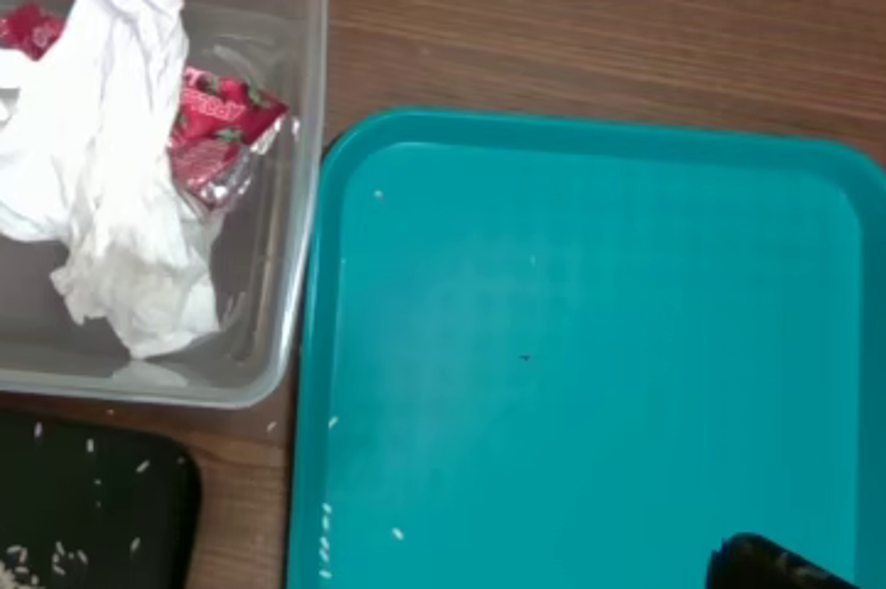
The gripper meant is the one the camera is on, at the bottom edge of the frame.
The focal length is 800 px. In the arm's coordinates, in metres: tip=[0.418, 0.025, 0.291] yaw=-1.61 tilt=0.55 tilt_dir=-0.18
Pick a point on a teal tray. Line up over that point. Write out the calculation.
Teal tray: pixel (604, 344)
Where the gripper would land: (274, 403)
Offset right in the picture ≈ 0.165 m
Offset up in the picture ≈ 0.030 m
Picture right, in the arm's axes = (cos(yaw), sin(yaw)) = (cos(-1.61), sin(-1.61)) = (-0.039, -0.999)
Picture up, in the arm's axes = (-sin(yaw), cos(yaw)) = (0.999, -0.039)
Move = offset right × picture right + offset up × picture up = 0.165 × (-0.039, -0.999) + 0.030 × (0.999, -0.039) = (0.024, -0.166) m
New position = tip + move = (0.418, 0.025) + (0.024, -0.166) = (0.442, -0.141) m
Distance to move = √(0.024² + (-0.166)²) = 0.168 m
Lined up to begin with (within 0.02 m)? 0.168 ≥ 0.02, so no
